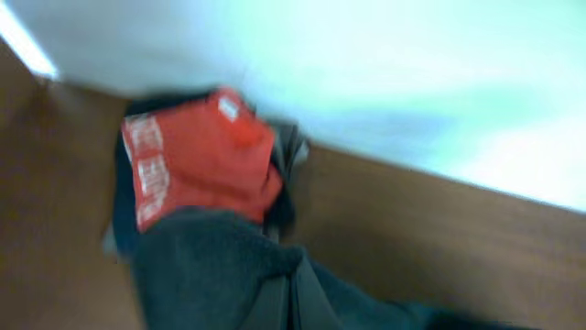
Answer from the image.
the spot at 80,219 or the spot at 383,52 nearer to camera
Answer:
Going with the spot at 383,52.
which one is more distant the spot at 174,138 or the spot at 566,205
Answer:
The spot at 566,205 is farther.
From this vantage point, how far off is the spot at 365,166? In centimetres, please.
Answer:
I'd estimate 59.9 centimetres.
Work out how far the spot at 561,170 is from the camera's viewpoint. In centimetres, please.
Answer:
Roughly 50.8 centimetres.
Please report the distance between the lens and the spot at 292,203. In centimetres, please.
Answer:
It's 54.4 centimetres away.
